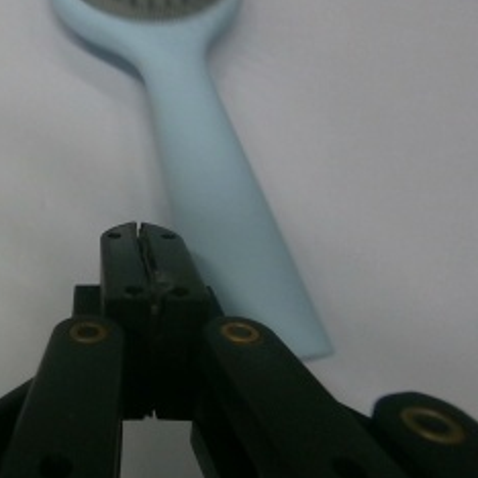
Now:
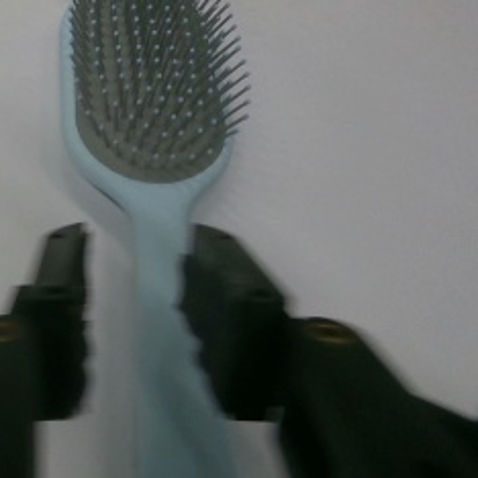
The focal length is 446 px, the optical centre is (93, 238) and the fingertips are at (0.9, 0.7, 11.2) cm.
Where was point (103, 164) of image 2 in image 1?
[98, 10]
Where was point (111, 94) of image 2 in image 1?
out of view
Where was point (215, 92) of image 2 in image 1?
out of view
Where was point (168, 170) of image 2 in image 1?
[175, 6]
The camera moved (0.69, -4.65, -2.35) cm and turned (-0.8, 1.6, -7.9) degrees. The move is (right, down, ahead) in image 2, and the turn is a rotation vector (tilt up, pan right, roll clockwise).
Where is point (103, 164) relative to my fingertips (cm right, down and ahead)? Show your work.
In image 1: (98, 10)
Lens distortion: small
Without the rotation = (98, 10) rotated by (0.8, -1.6, 7.9) degrees = (117, 4)
Disparity in y = 4 - 164 = -160 px
Pixels from centre = 4 - 238 = -234 px
Depth = (focal length × move down - pixels from centre × move ahead) / disparity = (446 × (-4.65) - (-234) × (-2.35)) / (-160) = (-2073.9 - 549.9) / (-160) = -2623.8 / (-160) = 16.4 cm
Right of the camera = (x - centre x) × depth / focal length = (103 - 93) × 16.4 / 446 = 0.4 cm
Down from the camera = (y - centre y) × depth / focal length = (164 - 238) × 16.4 / 446 = -2.7 cm
From the fingertips = (right, down, depth) - fingertips = (0.4, -2.7, 16.4) - (0.9, 0.7, 11.2) = (-0.5, -3.4, 5.2) cm
If I closed now, would that point be between the fingertips? no
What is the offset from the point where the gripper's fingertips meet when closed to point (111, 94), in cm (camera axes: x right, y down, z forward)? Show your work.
In image 1: out of view, so can't triangulate
Estimated depth ≈ 17.4 cm
Right of the camera = (x - centre x) × depth / focal length = (111 - 93) × 17.4 / 446 = 0.7 cm
Down from the camera = (y - centre y) × depth / focal length = (94 - 238) × 17.4 / 446 = -5.6 cm
From the fingertips = (right, down, depth) - fingertips = (0.7, -5.6, 17.4) - (0.9, 0.7, 11.2) = (-0.2, -6.3, 6.2) cm
If I closed now, would that point be between the fingertips? no
